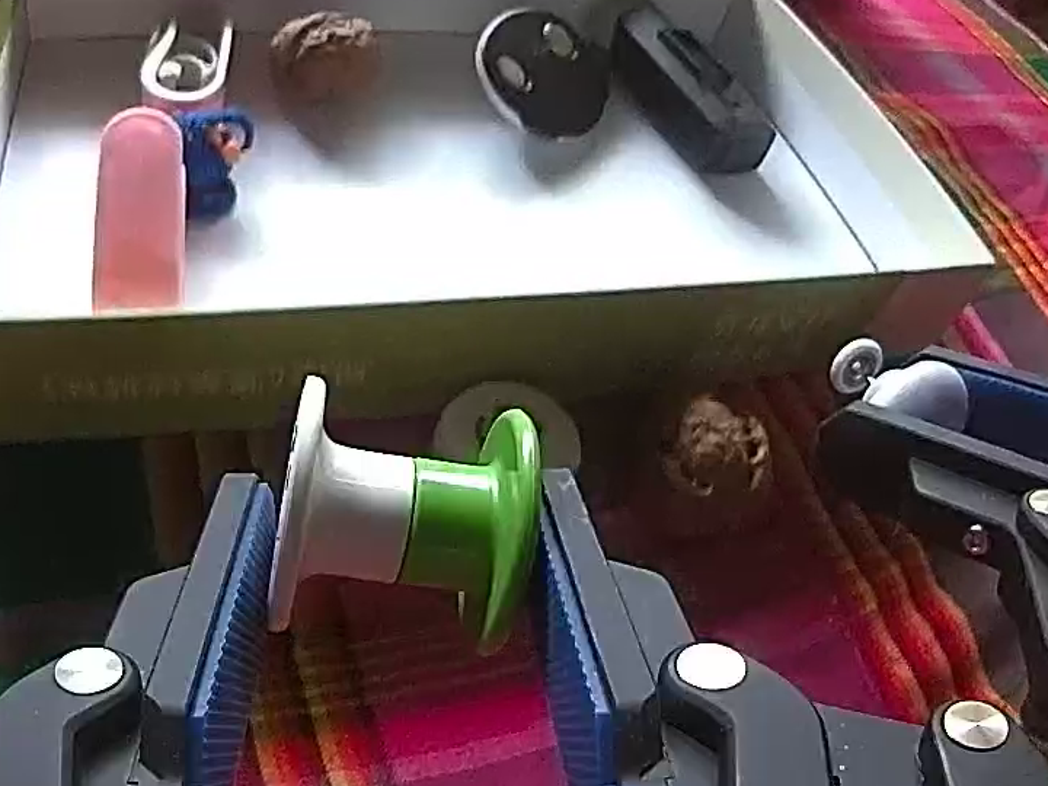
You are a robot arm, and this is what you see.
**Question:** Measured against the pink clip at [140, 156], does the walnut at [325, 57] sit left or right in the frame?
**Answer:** Right

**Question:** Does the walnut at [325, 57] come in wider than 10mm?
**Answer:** Yes

